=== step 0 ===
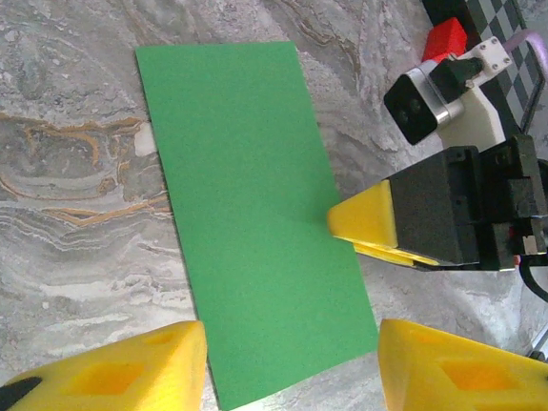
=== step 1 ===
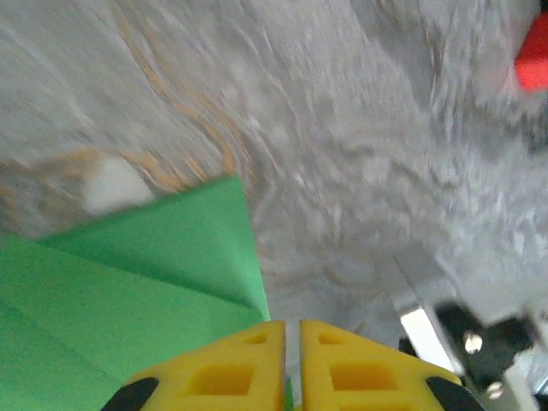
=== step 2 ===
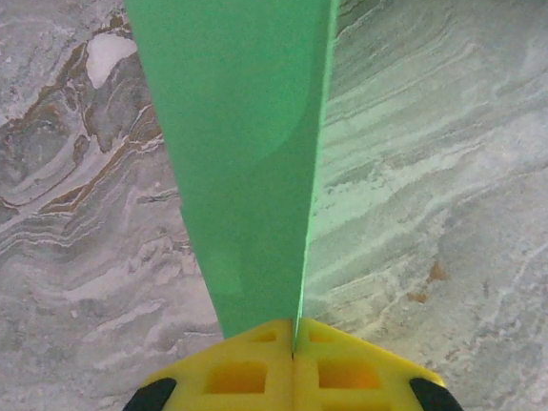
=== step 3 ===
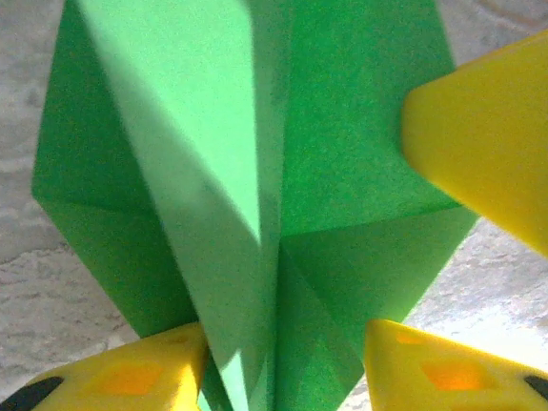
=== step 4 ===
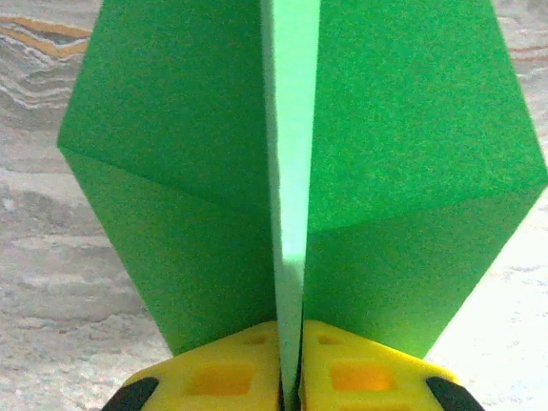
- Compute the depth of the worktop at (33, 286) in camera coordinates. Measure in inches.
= 4
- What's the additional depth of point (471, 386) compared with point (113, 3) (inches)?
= 2
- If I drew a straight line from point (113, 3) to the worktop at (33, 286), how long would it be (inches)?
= 3
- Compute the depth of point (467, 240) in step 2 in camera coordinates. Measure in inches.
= 4
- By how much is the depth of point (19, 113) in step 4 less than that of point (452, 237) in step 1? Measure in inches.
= 7
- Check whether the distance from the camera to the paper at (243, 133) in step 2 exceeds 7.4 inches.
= nope
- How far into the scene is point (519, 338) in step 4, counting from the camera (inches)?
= 5
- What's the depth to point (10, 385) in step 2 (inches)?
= 5
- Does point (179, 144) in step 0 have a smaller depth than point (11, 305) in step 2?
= nope
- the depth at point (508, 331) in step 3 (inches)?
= 7
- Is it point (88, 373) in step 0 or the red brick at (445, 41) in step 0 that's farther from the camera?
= red brick at (445, 41) in step 0
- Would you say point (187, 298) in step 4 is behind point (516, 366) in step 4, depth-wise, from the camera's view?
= nope
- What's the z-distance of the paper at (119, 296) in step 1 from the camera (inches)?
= 5
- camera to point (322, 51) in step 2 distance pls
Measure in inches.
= 4
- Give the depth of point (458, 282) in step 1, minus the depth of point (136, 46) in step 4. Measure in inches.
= 9
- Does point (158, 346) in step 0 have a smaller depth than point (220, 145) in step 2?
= yep
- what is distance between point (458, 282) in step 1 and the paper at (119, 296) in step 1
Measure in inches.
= 10
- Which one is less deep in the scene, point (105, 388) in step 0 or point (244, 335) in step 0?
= point (105, 388) in step 0
